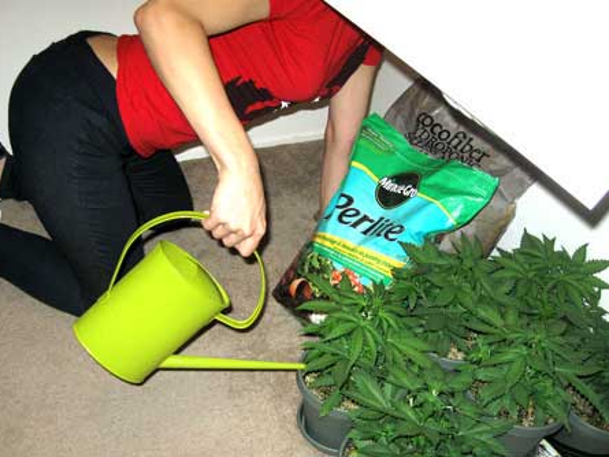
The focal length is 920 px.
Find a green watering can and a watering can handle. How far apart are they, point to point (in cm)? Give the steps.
Green watering can: at (160, 312), depth ≈ 134.1 cm
Watering can handle: at (199, 218), depth ≈ 129.4 cm
Gap across the image ≈ 14.9 cm
Depth gap = 134.1 - 129.4 = 4.7 cm
Straight-line distance = √(gap across the image² + depth gap²) = √(14.9² + 4.7²) = 15.6 cm
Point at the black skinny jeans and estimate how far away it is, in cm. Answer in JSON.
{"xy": [66, 185], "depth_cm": 144.7}
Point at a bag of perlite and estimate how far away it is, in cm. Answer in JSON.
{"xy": [382, 215], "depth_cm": 159.6}
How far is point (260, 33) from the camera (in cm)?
137.0
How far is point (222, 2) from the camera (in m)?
1.206
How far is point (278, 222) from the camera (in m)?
1.961
